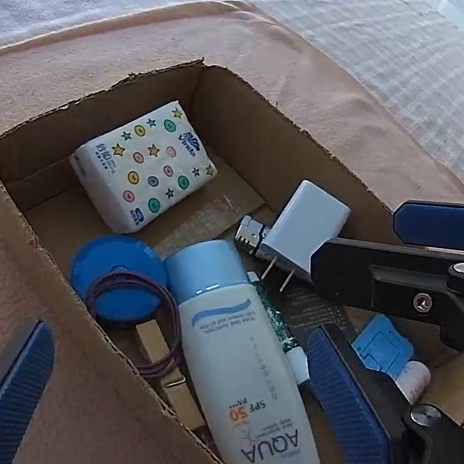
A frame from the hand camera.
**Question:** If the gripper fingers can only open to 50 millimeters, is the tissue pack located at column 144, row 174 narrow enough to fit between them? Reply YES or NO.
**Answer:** NO

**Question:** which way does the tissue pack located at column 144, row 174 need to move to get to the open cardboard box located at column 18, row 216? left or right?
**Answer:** left

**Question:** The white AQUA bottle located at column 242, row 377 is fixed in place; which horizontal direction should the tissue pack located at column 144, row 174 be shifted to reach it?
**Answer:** right

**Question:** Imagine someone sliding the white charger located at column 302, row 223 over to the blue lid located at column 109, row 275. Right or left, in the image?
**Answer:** left

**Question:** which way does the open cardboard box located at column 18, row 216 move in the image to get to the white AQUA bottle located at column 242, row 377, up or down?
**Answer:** down

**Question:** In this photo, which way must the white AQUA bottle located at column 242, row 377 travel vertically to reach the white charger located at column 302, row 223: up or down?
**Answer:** up

